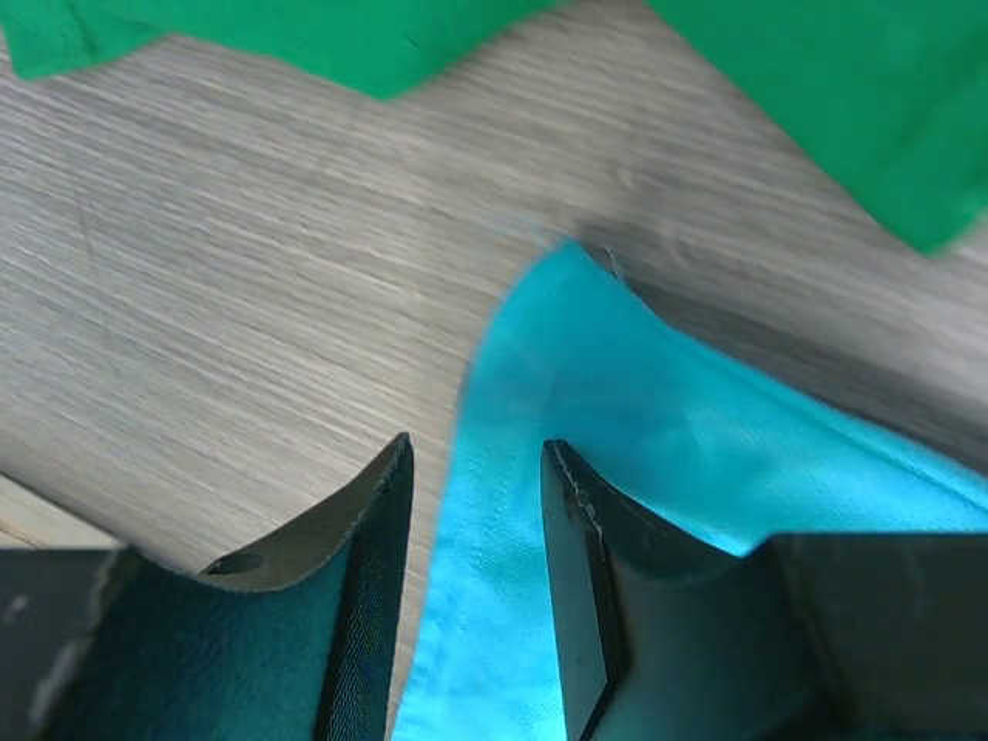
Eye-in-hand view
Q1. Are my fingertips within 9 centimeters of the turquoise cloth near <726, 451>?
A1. yep

